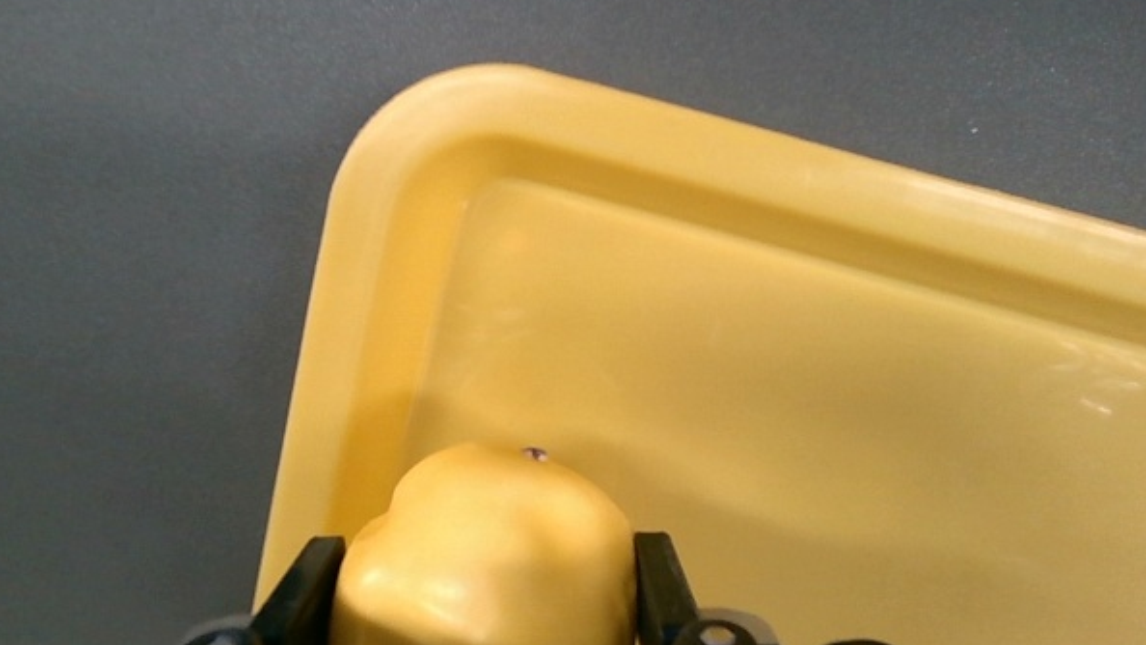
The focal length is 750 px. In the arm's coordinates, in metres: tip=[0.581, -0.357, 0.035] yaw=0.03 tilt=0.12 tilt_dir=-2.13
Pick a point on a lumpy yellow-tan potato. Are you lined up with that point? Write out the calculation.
Lumpy yellow-tan potato: at (479, 611)
Where the gripper would land: (491, 602)
Error right in the image ≈ 0.004 m
Error up in the image ≈ 0.021 m
Image right, in the arm's axes = (cos(yaw), sin(yaw)) = (cos(0.03), sin(0.03)) = (1.000, 0.030)
Image up, in the arm's axes = (-sin(yaw), cos(yaw)) = (-0.030, 1.000)
Move = error right * image right + error up * image up = 0.004 * (1.000, 0.030) + 0.021 * (-0.030, 1.000) = (0.003, 0.021) m
Goal = tip + move = (0.581, -0.357) + (0.003, 0.021) = (0.584, -0.336) m
Length of the move = sqrt(0.003^2 + 0.021^2) = 0.021 m
Lined up (within 0.02 m)? 0.021 >= 0.02, so no
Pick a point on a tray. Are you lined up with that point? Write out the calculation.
Tray: at (784, 408)
Where the gripper would land: (491, 602)
Error right in the image ≈ 0.071 m
Error up in the image ≈ 0.034 m
Image right, in the arm's axes = (cos(yaw), sin(yaw)) = (cos(0.03), sin(0.03)) = (1.000, 0.030)
Image up, in the arm's axes = (-sin(yaw), cos(yaw)) = (-0.030, 1.000)
Move = error right * image right + error up * image up = 0.071 * (1.000, 0.030) + 0.034 * (-0.030, 1.000) = (0.070, 0.036) m
Goal = tip + move = (0.581, -0.357) + (0.070, 0.036) = (0.651, -0.321) m
Length of the move = sqrt(0.070^2 + 0.036^2) = 0.079 m
Lined up (within 0.02 m)? 0.079 >= 0.02, so no
